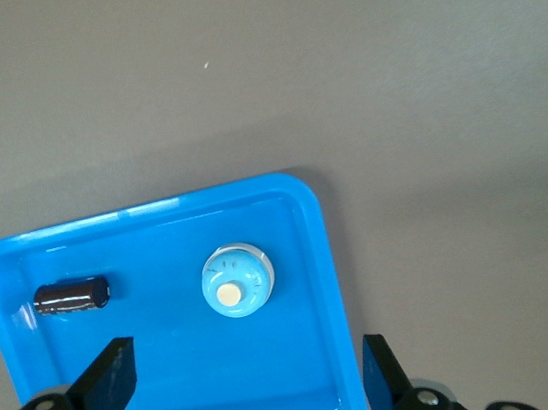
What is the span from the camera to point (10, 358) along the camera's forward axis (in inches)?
14.22

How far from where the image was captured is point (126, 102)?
0.347m

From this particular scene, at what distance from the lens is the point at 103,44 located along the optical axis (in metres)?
0.340

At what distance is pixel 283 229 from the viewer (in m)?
0.347

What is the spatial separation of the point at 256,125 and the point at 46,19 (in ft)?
0.697

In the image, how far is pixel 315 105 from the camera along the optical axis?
1.074 ft

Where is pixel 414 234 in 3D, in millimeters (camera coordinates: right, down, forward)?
(122, 26, 337)

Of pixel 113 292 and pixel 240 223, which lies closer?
pixel 240 223

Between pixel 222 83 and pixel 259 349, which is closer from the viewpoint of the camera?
pixel 222 83

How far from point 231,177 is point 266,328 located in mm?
147

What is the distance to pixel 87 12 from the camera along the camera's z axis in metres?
0.337

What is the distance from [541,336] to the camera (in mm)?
339

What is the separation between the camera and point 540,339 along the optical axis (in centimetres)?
34.0

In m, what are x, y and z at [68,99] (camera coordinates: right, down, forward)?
(-0.189, -0.097, 0.353)

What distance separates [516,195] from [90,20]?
15.55 inches

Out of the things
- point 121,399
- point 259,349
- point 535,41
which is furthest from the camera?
point 259,349

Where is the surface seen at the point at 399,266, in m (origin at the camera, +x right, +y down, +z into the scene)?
(0.111, 0.055, 0.344)

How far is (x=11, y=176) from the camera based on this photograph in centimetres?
37.5

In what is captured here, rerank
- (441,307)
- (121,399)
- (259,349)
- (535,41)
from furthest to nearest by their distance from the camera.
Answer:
1. (259,349)
2. (441,307)
3. (535,41)
4. (121,399)

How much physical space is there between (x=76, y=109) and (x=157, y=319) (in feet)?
0.701

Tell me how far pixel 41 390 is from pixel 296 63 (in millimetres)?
392

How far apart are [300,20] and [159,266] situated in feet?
0.830

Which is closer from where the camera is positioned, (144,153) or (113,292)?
(144,153)
